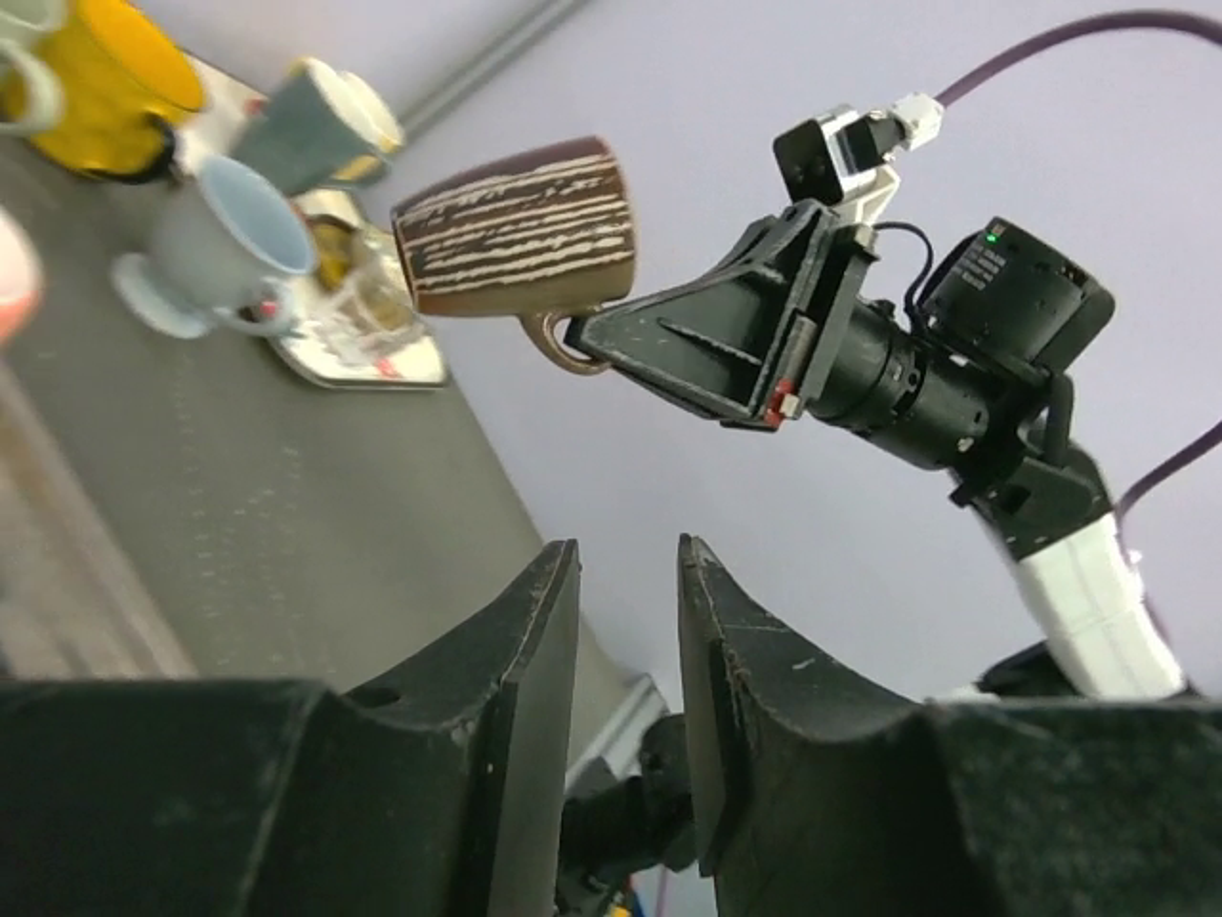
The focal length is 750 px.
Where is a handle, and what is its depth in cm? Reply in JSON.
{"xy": [44, 94], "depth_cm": 38.2}
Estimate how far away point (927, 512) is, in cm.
77.0
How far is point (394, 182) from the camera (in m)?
0.936
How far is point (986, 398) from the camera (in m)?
0.360
